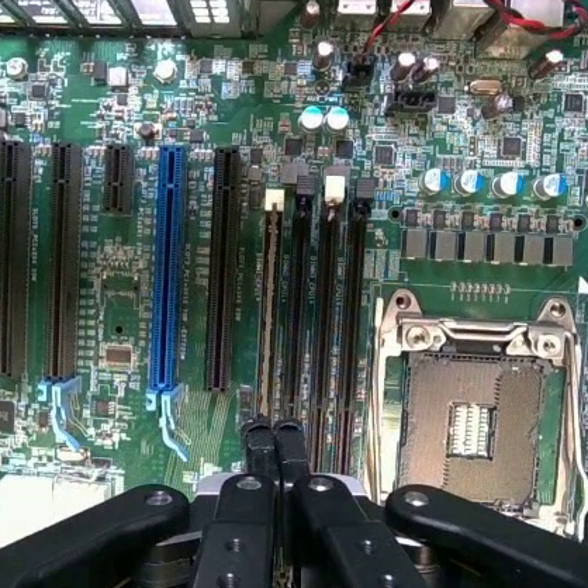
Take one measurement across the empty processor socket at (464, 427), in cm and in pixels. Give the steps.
Actual span ≈ 4.7 cm
Edge pixels: (407, 422), (536, 434)
Span in pixels = √((536 - 407)² + (434 - 422)²) = 130 px
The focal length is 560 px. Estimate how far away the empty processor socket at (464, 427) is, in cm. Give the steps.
Depth = focal length × actual span / span in pixels = 560 × 4.7 / 130 = 20.2 cm
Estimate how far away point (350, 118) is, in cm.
20.6
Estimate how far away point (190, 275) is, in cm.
21.3
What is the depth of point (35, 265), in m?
0.217
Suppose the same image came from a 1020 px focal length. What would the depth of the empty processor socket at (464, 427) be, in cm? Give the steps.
Depth = focal length × actual span / span in pixels = 1020 × 4.7 / 130 = 36.9 cm
